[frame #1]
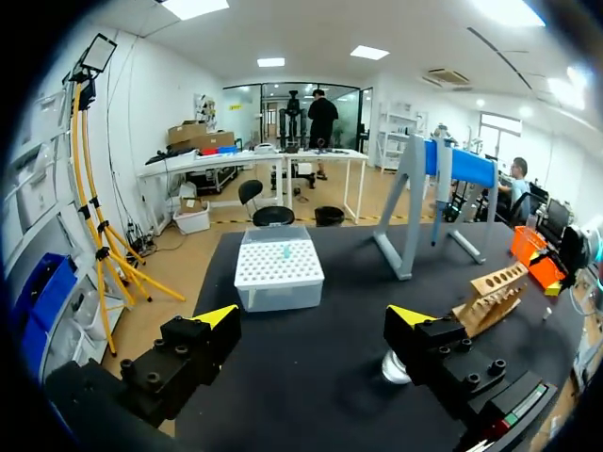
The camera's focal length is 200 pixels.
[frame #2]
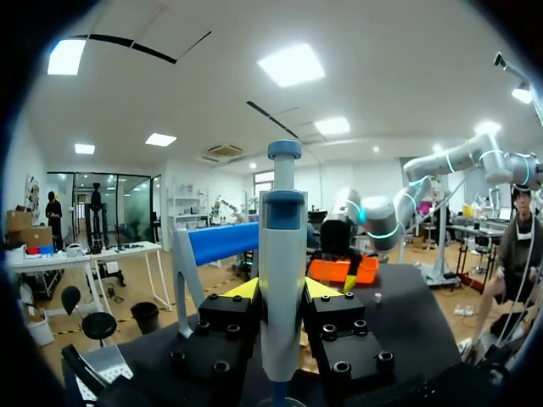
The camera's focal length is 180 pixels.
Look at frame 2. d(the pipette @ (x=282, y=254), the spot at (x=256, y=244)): 38.8cm
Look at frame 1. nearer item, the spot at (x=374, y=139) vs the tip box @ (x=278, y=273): the tip box @ (x=278, y=273)
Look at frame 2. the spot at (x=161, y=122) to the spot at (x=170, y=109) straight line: 46.7cm
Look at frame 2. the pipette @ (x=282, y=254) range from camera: 7.8cm
